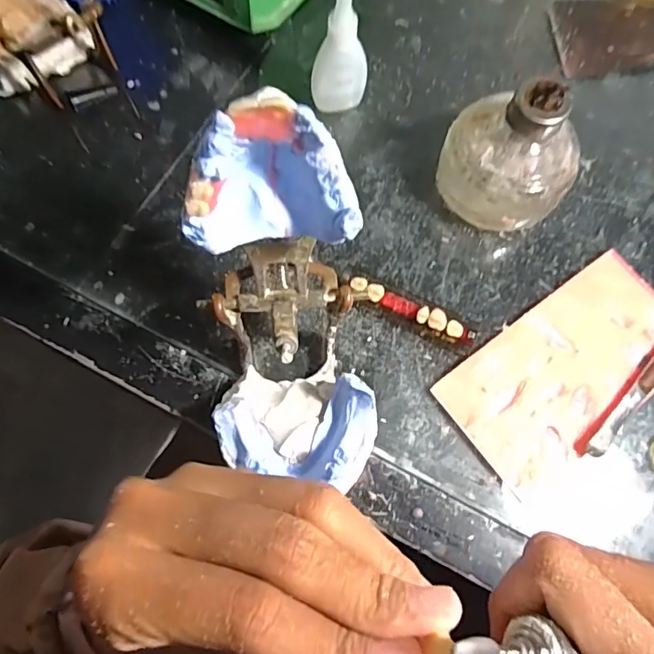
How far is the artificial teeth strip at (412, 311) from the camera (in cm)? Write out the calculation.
Endpoints: (348, 283), (475, 339)
True span ≈ 8.0 cm
Span in the image = √((475 - 348)² + (339 - 283)²) = 139 px
Focal length ≈ 490 px
Depth = focal length × true span / span in the image = 490 × 8.0 / 139 = 28.2 cm
